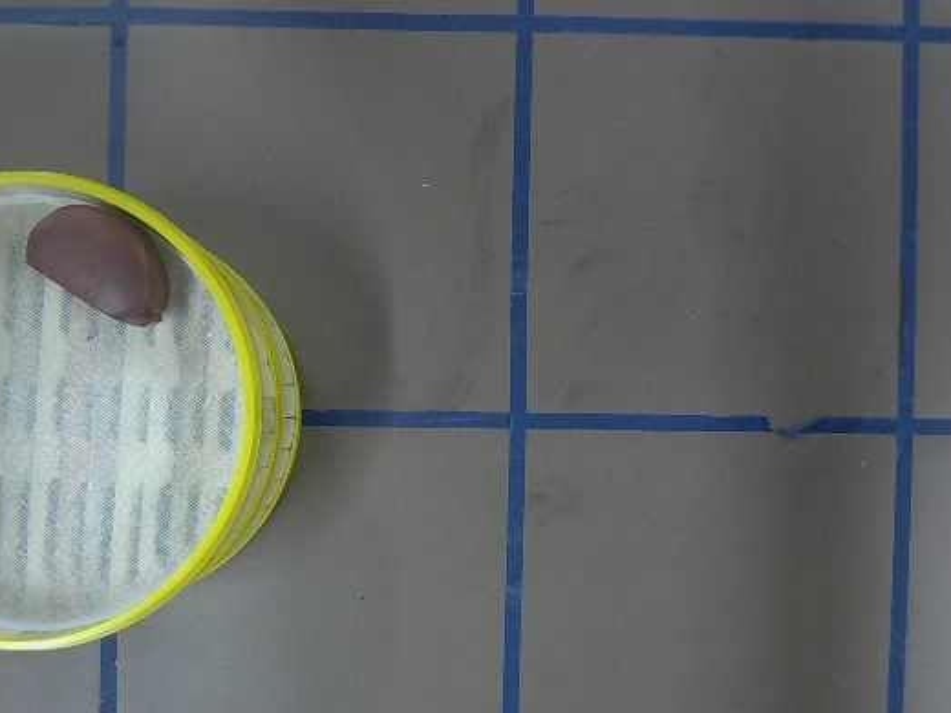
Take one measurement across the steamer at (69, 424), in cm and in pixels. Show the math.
Physical size ≈ 22.0 cm
Opposite edges: (69, 176), (69, 646)
Size in the image = 646 - 176 = 470 px
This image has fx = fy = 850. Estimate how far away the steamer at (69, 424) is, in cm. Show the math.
Depth = focal length × physical size / size in the image = 850 × 22.0 / 470 = 39.8 cm
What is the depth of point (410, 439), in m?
0.511
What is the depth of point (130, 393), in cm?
43.1
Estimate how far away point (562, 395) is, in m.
0.512
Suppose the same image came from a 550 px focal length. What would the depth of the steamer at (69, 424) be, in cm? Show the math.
Depth = focal length × physical size / size in the image = 550 × 22.0 / 470 = 25.7 cm
